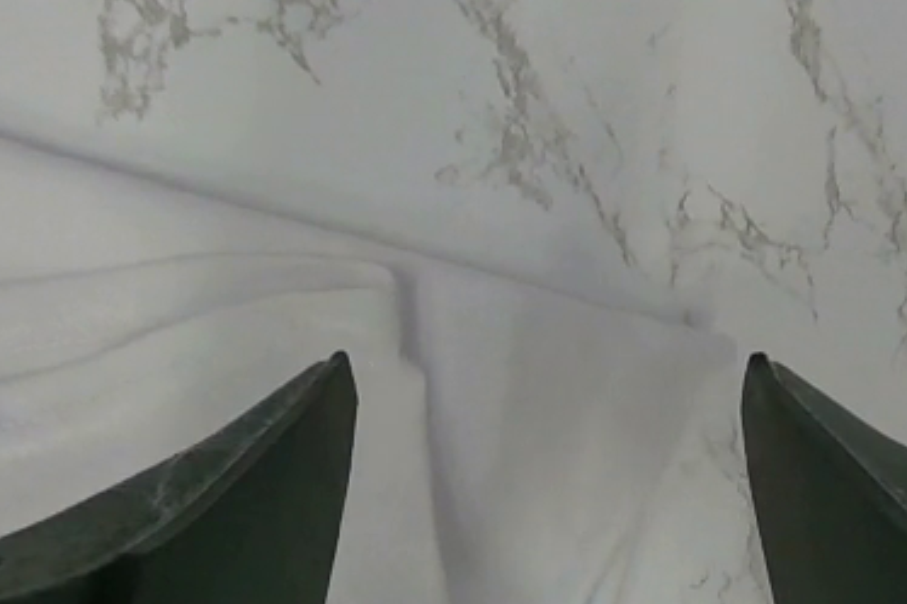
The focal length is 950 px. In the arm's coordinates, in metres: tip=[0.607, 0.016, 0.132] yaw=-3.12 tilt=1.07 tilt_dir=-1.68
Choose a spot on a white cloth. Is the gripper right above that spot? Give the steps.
White cloth: at (20, 323)
Where the gripper would land: (452, 406)
Offset right in the picture ~ -0.107 m
Offset up in the picture ~ 0.019 m
Picture right, in the arm's axes = (cos(yaw), sin(yaw)) = (cos(-3.12), sin(-3.12)) = (-1.000, -0.022)
Picture up, in the arm's axes = (-sin(yaw), cos(yaw)) = (0.022, -1.000)
Move = offset right * picture right + offset up * picture up = -0.107 * (-1.000, -0.022) + 0.019 * (0.022, -1.000) = (0.107, -0.017) m
Target = tip + move = (0.607, 0.016) + (0.107, -0.017) = (0.714, -0.001) m
Distance to move = sqrt(0.107**2 + (-0.017)**2) = 0.108 m
Lined up (within 0.02 m)? 0.108 >= 0.02, so no
